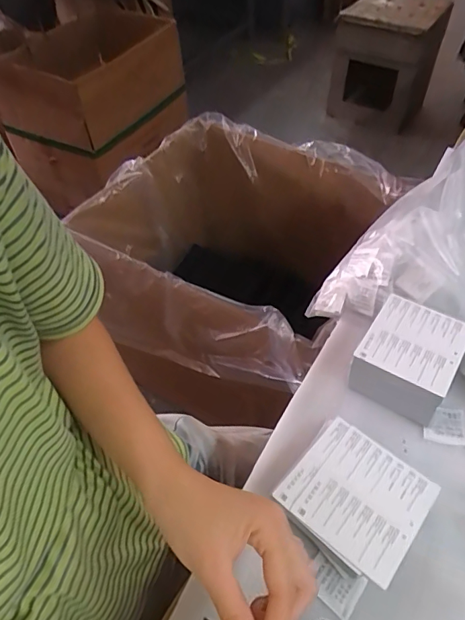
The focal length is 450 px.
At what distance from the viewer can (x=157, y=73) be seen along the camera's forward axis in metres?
1.826

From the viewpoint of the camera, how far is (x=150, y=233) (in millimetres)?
1121

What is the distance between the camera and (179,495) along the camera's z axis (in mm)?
300

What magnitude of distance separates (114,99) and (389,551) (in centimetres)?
202.6

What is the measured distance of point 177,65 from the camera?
1772 millimetres

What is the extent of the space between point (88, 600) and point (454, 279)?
1.459 ft

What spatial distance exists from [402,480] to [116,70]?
1.984 meters

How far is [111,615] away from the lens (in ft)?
1.182

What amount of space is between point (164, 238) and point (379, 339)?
842 millimetres

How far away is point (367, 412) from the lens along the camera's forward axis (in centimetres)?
47.3

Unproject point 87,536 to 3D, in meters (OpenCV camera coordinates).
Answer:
(-0.112, 0.174, 0.346)

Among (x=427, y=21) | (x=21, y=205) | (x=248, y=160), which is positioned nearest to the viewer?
(x=21, y=205)

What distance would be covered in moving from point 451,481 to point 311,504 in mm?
144

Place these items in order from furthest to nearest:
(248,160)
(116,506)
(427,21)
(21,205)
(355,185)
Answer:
1. (427,21)
2. (248,160)
3. (355,185)
4. (116,506)
5. (21,205)

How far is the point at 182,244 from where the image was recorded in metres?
1.354

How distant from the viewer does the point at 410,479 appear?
39.5cm

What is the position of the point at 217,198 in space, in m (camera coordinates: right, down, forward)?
(-0.043, -0.315, 1.276)

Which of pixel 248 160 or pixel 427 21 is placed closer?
pixel 248 160

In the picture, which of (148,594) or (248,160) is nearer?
(148,594)

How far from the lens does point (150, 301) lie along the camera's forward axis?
34.69 inches

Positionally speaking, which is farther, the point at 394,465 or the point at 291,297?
the point at 291,297

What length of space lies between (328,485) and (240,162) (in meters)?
0.958

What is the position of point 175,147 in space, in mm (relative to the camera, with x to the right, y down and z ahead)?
(-148, -419, 1162)
